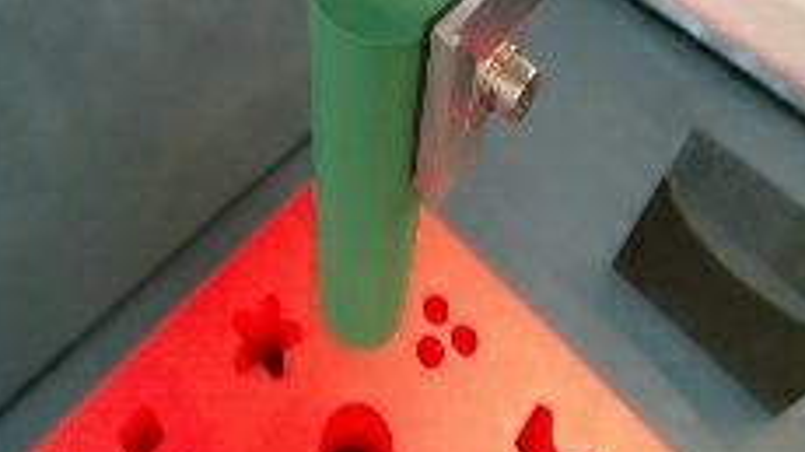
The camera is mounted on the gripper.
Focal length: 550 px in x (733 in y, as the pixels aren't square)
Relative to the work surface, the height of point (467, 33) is 9.6 in.
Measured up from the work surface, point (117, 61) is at 3.1 in.
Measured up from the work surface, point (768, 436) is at 0.0 in.
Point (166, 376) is 2.0 in above the work surface.
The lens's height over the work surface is 12.3 in.
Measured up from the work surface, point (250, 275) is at 2.0 in.
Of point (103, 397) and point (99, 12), point (99, 12) is higher.
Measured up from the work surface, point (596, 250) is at 0.0 in.
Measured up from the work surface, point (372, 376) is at 1.9 in.
